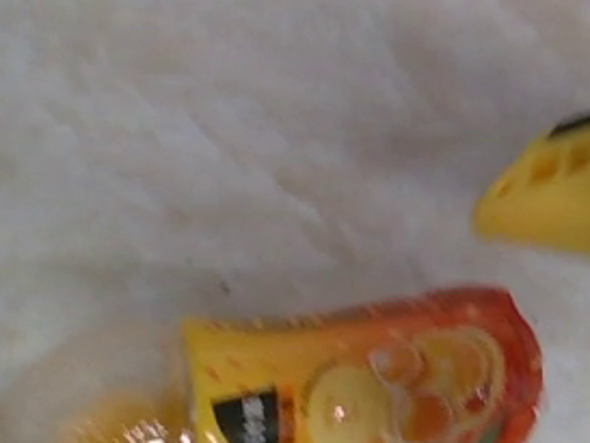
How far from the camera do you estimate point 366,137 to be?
15.48 inches

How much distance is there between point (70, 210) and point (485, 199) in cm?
16.7

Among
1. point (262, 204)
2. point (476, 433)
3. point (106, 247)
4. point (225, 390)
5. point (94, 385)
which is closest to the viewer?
point (225, 390)

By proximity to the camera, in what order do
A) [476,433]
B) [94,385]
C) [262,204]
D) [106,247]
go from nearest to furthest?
[476,433]
[94,385]
[106,247]
[262,204]

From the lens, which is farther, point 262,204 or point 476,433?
point 262,204

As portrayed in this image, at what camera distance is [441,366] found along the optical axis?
0.288 metres

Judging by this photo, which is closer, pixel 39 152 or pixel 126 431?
pixel 126 431

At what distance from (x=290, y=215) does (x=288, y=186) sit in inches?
0.52

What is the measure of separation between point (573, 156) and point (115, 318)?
0.588ft

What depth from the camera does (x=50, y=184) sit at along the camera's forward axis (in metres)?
0.345

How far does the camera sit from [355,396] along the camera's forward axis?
0.279 metres

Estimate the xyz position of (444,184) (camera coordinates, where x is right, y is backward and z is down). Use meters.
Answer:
(0.070, -0.394, -0.017)

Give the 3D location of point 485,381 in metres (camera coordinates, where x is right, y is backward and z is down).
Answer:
(0.064, -0.290, 0.053)

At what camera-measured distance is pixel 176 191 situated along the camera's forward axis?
1.174 feet

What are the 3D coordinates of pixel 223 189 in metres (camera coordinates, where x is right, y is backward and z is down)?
(-0.029, -0.364, -0.014)

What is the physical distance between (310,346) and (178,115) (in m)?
0.136

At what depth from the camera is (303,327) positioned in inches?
11.45

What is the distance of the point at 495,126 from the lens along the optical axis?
0.416 m

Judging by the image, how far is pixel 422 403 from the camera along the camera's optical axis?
0.284 m

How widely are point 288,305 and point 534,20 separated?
0.727ft

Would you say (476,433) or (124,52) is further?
(124,52)

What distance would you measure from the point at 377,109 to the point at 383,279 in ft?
0.280

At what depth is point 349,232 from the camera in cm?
37.1
